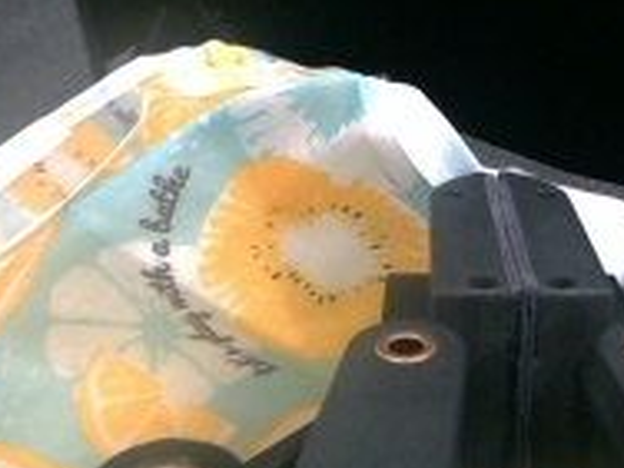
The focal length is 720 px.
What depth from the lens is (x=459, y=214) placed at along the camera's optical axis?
106 mm

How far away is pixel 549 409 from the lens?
84 mm

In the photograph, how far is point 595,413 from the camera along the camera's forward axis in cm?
7.6

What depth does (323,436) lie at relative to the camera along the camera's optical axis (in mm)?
64

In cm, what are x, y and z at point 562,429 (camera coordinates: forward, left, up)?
(8.4, -3.1, -2.4)

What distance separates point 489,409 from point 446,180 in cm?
5.4

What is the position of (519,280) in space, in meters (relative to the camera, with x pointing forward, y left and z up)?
(0.084, -0.025, -0.006)

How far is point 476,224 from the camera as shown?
10.1 centimetres

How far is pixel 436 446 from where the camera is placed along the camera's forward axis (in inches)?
2.41

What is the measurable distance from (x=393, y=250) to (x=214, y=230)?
3.9 cm

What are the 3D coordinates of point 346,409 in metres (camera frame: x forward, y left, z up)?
(0.068, -0.003, -0.017)

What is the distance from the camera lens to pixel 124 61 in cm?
153.0

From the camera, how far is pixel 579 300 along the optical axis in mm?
80

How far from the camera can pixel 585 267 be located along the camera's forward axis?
0.284 ft

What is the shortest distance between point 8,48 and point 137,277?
6.957 feet

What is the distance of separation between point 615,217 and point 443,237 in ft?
1.252

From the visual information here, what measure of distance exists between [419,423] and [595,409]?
0.075 ft
